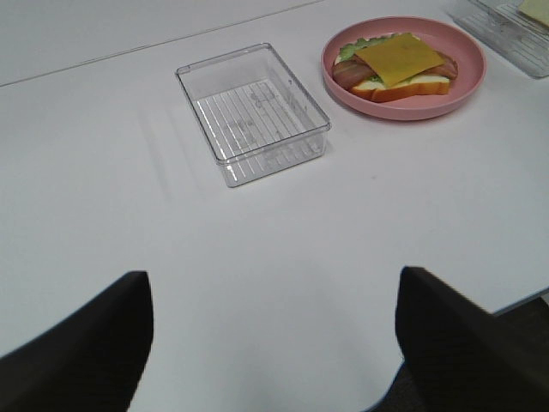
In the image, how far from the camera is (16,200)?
19.11 inches

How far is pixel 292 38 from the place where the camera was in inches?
26.36

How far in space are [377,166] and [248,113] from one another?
0.602 ft

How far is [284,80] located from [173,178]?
19.2cm

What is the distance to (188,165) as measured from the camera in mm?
503

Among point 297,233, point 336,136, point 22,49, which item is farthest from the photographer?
point 22,49

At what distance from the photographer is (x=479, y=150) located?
1.599 ft

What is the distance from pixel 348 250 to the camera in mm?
413

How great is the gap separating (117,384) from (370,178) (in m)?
0.405

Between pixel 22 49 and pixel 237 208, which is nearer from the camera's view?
pixel 237 208

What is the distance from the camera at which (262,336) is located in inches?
14.31

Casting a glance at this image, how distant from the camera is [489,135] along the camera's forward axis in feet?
1.645

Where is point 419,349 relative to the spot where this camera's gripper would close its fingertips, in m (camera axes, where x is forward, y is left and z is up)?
(-0.014, -0.036, -0.009)

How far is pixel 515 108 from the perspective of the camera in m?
0.528

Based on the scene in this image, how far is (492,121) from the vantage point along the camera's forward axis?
0.516 m

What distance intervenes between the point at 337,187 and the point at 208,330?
0.664 feet

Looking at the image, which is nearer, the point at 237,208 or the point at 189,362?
the point at 189,362

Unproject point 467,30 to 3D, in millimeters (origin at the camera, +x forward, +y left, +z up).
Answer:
(645, -293, 237)

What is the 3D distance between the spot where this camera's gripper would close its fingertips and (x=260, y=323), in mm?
265

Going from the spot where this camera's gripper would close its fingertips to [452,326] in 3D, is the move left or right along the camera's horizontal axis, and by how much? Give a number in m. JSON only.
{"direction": "right", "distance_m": 0.038}

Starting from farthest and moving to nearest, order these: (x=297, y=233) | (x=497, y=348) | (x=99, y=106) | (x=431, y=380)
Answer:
1. (x=99, y=106)
2. (x=297, y=233)
3. (x=431, y=380)
4. (x=497, y=348)

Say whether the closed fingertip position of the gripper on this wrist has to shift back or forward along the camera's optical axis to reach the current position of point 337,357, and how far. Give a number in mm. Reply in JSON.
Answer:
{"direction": "forward", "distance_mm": 227}

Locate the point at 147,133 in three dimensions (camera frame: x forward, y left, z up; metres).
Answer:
(0.545, 0.160, 0.069)

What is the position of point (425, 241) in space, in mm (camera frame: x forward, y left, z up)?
(414, -149, -53)

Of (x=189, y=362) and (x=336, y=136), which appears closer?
(x=189, y=362)

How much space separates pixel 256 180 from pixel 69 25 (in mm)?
508

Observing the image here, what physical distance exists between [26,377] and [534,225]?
18.02 inches
